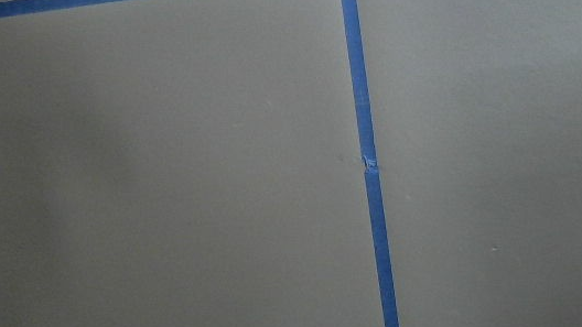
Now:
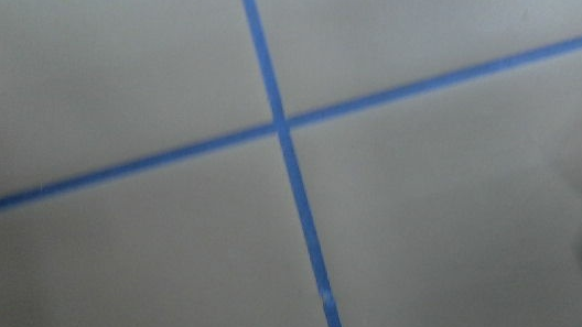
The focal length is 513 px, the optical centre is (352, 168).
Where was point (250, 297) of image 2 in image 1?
[285, 153]
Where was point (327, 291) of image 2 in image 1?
[372, 158]
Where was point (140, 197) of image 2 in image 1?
[171, 22]
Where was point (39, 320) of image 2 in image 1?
[43, 147]
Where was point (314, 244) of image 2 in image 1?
[364, 105]
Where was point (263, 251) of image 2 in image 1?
[306, 104]
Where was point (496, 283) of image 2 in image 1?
[557, 174]
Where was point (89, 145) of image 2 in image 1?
out of view
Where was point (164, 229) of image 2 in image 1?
[195, 63]
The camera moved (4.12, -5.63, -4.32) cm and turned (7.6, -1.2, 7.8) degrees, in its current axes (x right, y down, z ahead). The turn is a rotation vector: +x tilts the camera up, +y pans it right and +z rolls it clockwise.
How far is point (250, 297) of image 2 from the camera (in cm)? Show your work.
In image 1: (285, 153)
Lens distortion: small
Corrected for the turn = (285, 153) rotated by (-7.6, 1.2, -7.8) degrees = (299, 230)
Shift in y = 230 - 297 = -67 px
Pixels from centre = 230 - 168 = 62 px
Depth = (focal length × move down - pixels from centre × move ahead) / shift = (513 × (-5.63) - 62 × (-4.32)) / (-67) = (-2888.19 - (-267.84)) / (-67) = -2620.35 / (-67) = 39.1 cm
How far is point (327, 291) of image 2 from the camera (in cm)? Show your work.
In image 1: (372, 158)
Lens distortion: small
Corrected for the turn = (372, 158) rotated by (-7.6, 1.2, -7.8) degrees = (386, 223)
Shift in y = 223 - 291 = -68 px
Pixels from centre = 223 - 168 = 55 px
Depth = (focal length × move down - pixels from centre × move ahead) / shift = (513 × (-5.63) - 55 × (-4.32)) / (-68) = (-2888.19 - (-237.6)) / (-68) = -2650.59 / (-68) = 39.0 cm
